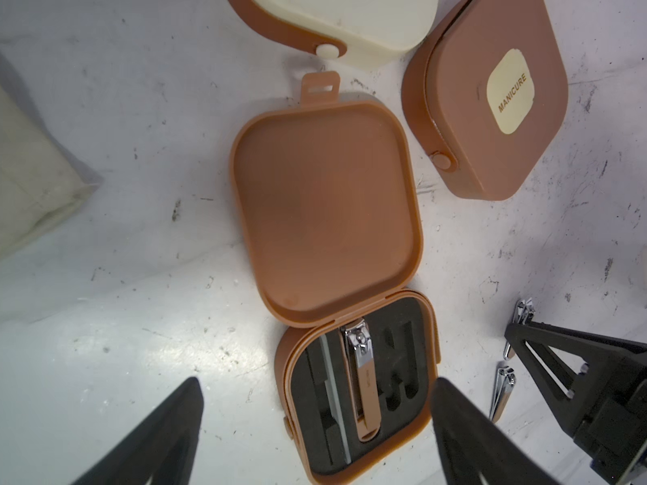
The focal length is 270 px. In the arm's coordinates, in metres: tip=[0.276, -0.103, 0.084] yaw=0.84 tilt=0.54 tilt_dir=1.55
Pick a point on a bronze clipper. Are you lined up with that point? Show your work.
Bronze clipper: pixel (364, 378)
Where the gripper would land: (270, 317)
Error right in the image ≈ 0.054 m
Error up in the image ≈ -0.041 m
Image right, in the arm's axes = (cos(yaw), sin(yaw)) = (cos(0.84), sin(0.84)) = (0.667, 0.745)
Image up, in the arm's axes = (-sin(yaw), cos(yaw)) = (-0.745, 0.667)
Move = error right × image right + error up × image up = 0.054 × (0.667, 0.745) + (-0.041) × (-0.745, 0.667) = (0.067, 0.013) m
Target = tip + move = (0.276, -0.103) + (0.067, 0.013) = (0.343, -0.090) m
Distance to move = √(0.067² + 0.013²) = 0.068 m
Lined up (within 0.02 m)? 0.068 ≥ 0.02, so no
